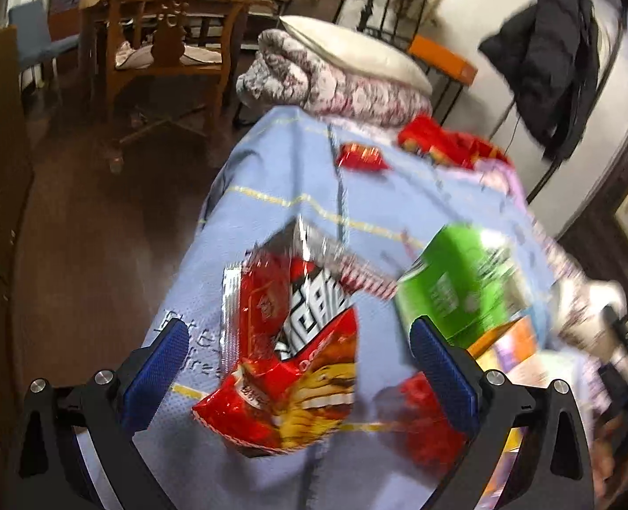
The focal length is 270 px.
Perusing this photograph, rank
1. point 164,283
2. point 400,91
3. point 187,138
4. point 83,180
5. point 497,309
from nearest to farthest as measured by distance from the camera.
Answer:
point 497,309
point 164,283
point 83,180
point 400,91
point 187,138

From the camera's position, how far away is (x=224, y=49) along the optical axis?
2.114ft

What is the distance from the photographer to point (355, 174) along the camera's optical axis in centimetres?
28.1

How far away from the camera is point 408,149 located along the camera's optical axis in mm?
858

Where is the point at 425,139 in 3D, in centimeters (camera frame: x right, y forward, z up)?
(42.5, 89.9, 43.0)

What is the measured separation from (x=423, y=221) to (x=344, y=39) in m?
0.895

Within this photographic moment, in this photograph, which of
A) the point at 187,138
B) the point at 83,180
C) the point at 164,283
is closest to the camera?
the point at 164,283

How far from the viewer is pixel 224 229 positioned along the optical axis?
0.605 feet

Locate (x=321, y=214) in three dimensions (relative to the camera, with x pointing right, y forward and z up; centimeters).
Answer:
(0.6, 22.2, 3.3)

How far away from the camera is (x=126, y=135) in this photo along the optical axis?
2.698 ft

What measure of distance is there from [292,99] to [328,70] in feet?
0.512

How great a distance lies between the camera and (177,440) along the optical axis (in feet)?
0.314

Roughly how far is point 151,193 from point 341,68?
2.607 ft

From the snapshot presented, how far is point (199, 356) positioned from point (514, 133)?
5.185 feet

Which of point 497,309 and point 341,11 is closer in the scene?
point 497,309

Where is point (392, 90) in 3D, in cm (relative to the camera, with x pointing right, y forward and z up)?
(33.2, 93.1, 66.4)

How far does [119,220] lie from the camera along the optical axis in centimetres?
72.0

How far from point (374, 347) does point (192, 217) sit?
0.811m

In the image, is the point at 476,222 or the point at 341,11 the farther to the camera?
the point at 341,11

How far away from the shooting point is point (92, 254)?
62.0 cm

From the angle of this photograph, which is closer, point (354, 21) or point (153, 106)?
point (153, 106)

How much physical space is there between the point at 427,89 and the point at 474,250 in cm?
129.4

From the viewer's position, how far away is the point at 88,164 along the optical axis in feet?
2.644
